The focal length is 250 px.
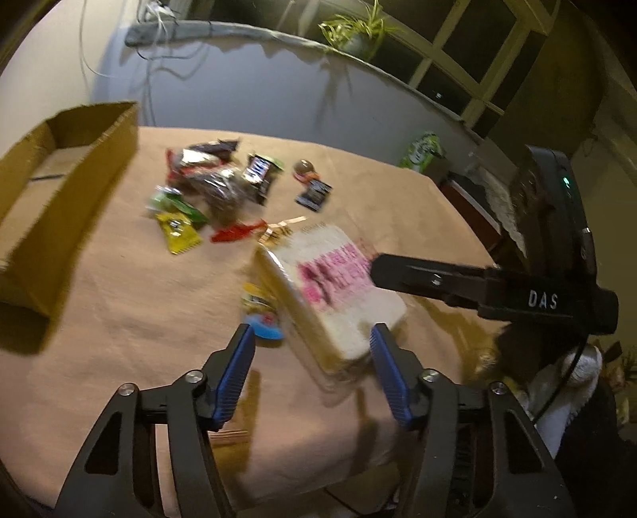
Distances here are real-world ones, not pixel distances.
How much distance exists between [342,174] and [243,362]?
1.046 ft

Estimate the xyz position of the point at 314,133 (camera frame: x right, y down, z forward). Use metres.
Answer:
(0.001, -0.459, 0.771)

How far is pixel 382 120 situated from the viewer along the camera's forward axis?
782 mm

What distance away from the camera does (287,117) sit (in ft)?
2.277

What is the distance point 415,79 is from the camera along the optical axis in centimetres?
131.7

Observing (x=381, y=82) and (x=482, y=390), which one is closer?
(x=482, y=390)

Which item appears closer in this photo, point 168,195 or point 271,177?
point 168,195

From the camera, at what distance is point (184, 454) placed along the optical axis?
1.56 inches

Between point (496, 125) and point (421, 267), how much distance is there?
4.405 feet

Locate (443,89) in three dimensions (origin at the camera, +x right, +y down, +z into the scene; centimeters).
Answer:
(104.5, -141.9, 138.7)

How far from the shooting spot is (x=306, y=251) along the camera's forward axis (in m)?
0.172

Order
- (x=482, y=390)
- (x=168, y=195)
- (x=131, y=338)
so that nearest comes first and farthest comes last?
(x=482, y=390), (x=131, y=338), (x=168, y=195)

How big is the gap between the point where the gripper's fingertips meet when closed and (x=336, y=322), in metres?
0.021

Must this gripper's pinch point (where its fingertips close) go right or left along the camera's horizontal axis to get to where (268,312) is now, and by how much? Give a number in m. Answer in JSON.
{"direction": "left", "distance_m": 0.029}

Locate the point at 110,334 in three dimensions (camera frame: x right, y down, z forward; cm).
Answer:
(-12.9, 4.4, 10.9)

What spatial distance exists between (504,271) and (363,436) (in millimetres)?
134

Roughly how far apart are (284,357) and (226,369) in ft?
0.252

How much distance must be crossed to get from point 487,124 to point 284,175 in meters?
2.431

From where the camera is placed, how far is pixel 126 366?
10.4 centimetres

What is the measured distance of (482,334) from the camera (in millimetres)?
237

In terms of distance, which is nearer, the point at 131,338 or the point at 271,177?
the point at 131,338

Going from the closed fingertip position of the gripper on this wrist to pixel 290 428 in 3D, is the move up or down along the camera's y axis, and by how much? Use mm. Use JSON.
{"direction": "down", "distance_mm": 63}

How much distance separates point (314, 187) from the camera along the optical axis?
0.921ft

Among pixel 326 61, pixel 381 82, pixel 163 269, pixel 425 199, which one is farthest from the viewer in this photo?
pixel 381 82

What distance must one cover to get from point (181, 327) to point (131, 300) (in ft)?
0.138

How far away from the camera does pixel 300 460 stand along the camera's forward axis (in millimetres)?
110

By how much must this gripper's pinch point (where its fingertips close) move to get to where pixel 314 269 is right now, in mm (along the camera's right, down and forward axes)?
(0, -32, 34)
